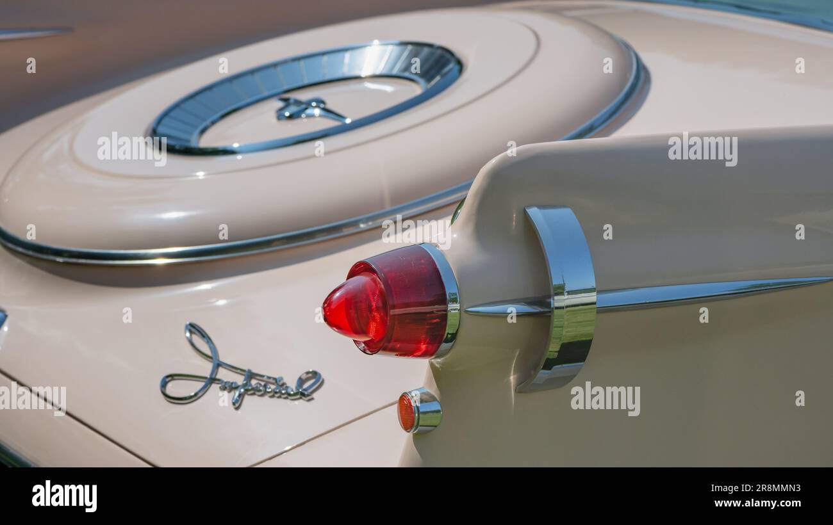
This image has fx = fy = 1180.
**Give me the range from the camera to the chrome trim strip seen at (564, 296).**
1.14 m

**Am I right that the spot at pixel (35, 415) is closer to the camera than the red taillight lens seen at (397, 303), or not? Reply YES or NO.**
NO

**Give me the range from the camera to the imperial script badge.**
1.59 m

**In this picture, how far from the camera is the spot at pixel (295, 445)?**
1.50 m

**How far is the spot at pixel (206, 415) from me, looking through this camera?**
1.56 m

